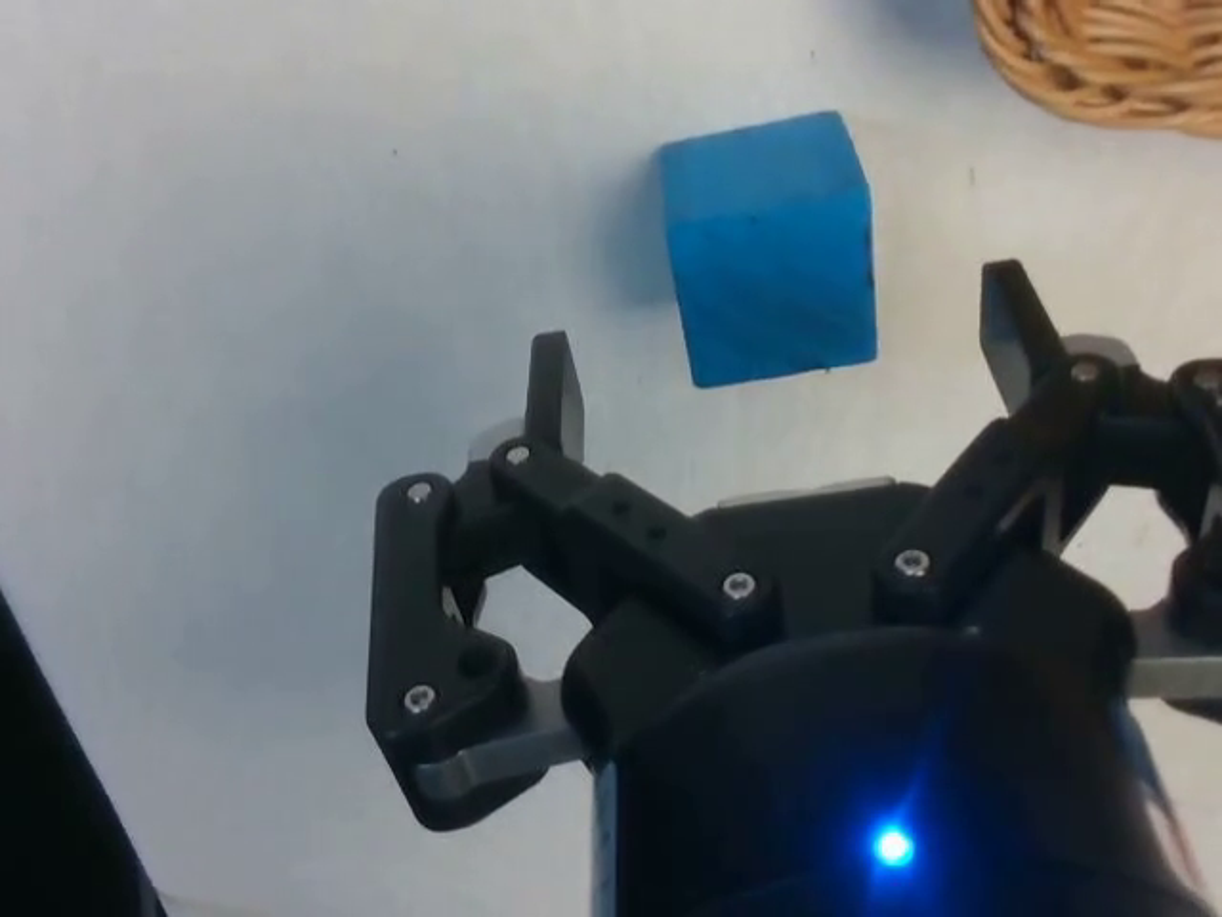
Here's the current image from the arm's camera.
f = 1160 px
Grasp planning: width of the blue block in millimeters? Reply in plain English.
roughly 48 mm
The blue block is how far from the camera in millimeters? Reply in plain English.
The camera is 281 mm from the blue block.
